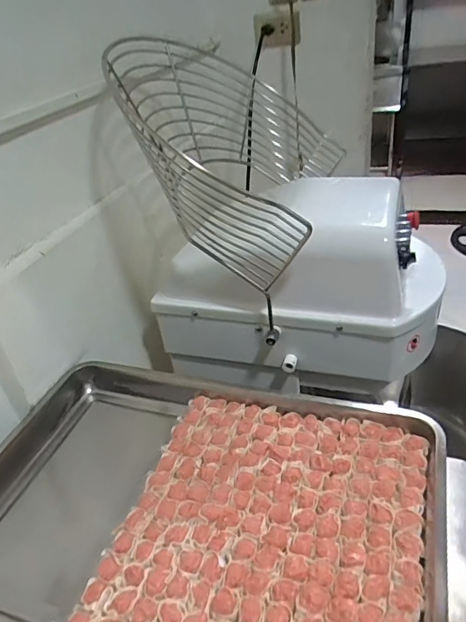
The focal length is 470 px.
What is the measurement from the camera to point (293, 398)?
2.268 feet

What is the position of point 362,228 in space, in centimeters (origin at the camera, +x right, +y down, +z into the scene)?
(21.0, -13.3, 76.1)

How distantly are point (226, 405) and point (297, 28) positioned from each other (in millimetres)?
1124

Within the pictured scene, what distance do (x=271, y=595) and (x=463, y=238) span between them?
250.7 centimetres

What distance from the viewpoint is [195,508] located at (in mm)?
581

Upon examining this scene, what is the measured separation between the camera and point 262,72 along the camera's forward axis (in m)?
1.422

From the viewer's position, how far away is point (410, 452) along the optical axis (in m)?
0.609

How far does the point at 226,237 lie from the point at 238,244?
0.072 ft

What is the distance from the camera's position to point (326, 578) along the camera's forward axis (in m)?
0.496

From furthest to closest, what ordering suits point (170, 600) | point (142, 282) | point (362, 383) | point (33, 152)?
1. point (142, 282)
2. point (362, 383)
3. point (33, 152)
4. point (170, 600)

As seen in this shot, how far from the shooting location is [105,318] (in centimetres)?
88.5

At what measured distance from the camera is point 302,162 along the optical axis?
106.2cm

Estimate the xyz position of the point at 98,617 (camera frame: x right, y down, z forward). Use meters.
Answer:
(-0.139, 0.318, 0.490)

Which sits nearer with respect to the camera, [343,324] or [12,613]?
[12,613]

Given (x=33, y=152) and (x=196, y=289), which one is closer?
(x=33, y=152)

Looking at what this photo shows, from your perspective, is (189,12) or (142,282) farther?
(189,12)

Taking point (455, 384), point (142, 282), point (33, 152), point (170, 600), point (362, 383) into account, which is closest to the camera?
point (170, 600)

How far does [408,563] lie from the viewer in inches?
19.64

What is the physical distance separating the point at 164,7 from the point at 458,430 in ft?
4.334

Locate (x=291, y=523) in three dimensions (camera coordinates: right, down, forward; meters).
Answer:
(0.069, 0.250, 0.555)

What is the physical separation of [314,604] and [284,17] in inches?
53.53

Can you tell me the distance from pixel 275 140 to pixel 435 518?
2.702 feet

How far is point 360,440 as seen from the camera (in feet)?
2.091
